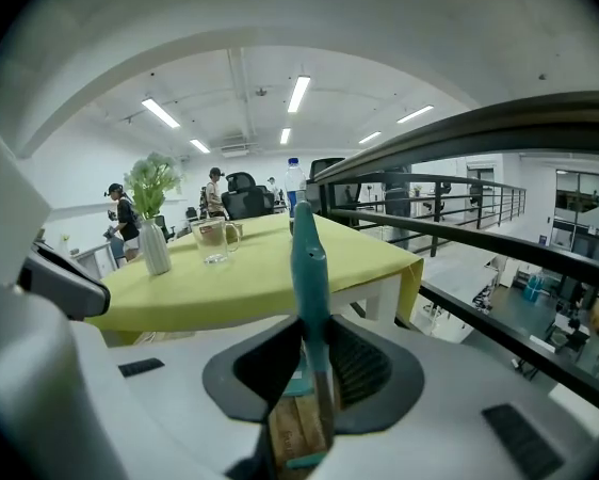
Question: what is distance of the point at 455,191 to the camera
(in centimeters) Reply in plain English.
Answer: From where the picture was taken, the point at 455,191 is about 264 centimetres away.

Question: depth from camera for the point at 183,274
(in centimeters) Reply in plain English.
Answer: The distance from the camera to the point at 183,274 is 30 centimetres.

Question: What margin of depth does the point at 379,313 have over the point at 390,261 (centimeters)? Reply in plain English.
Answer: The extra depth of the point at 379,313 over the point at 390,261 is 5 centimetres.

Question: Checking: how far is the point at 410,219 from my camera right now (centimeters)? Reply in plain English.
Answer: Along the camera's viewing axis, the point at 410,219 is 38 centimetres out.

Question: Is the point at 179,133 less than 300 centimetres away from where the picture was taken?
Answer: No.

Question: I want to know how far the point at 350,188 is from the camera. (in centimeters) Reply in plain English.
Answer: Measured from the camera, the point at 350,188 is 127 centimetres away.

